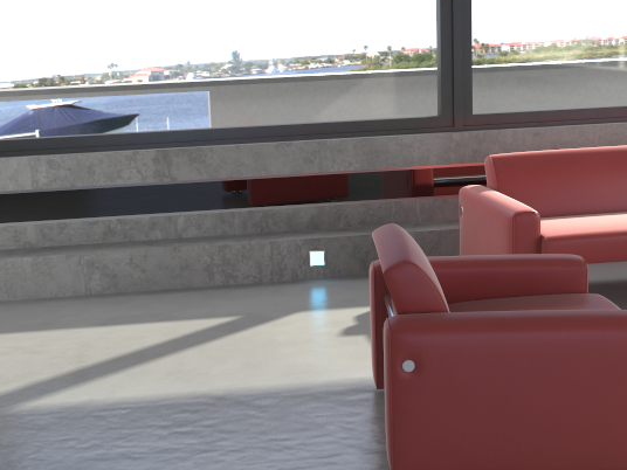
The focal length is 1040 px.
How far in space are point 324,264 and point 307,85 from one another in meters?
1.35

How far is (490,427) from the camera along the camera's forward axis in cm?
417

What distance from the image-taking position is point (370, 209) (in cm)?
783

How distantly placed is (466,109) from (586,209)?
4.21ft

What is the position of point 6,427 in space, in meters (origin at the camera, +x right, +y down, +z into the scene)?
(-1.46, 0.92, 4.91)

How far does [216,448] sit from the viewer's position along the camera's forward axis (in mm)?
4627

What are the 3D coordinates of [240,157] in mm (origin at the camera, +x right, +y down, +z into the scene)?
(-537, -571, 7573)

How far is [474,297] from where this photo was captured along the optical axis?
509 cm

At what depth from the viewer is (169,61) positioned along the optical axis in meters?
7.49

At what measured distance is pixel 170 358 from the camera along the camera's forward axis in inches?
231

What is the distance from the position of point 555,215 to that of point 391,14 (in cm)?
193

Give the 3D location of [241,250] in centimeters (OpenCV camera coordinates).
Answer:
(-51, 11, 739)

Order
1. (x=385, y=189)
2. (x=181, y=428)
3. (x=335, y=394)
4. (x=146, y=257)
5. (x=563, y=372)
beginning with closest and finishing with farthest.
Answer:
(x=563, y=372)
(x=181, y=428)
(x=335, y=394)
(x=146, y=257)
(x=385, y=189)

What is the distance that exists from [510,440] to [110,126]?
4.33 m

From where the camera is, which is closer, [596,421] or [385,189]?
[596,421]

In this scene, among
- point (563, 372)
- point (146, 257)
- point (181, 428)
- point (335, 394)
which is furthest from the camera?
point (146, 257)

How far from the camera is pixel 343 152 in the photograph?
7.70 metres

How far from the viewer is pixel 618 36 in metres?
8.06

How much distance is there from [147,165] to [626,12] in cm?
383

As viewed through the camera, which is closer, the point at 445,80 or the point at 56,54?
the point at 56,54

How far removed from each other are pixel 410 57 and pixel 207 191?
1822mm

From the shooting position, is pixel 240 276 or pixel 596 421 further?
pixel 240 276

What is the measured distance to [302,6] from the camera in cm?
758
